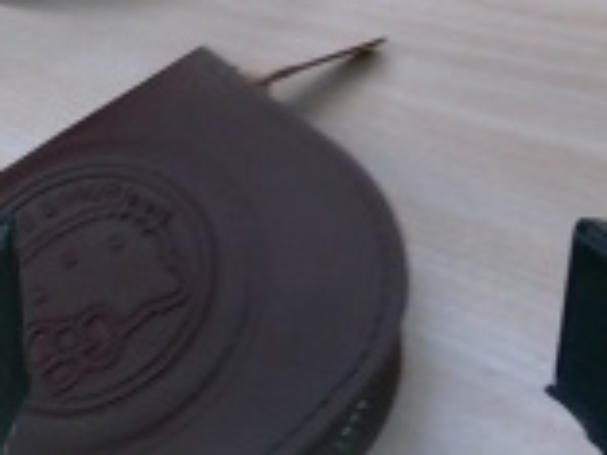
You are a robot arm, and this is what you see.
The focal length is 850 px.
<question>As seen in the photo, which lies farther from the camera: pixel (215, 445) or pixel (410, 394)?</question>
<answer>pixel (410, 394)</answer>
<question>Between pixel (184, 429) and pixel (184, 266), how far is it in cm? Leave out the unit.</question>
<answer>2.9</answer>
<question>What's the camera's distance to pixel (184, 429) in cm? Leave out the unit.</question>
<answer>13.0</answer>
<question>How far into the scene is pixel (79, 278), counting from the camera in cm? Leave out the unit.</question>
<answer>14.6</answer>
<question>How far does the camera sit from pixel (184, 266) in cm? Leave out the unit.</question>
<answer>14.5</answer>
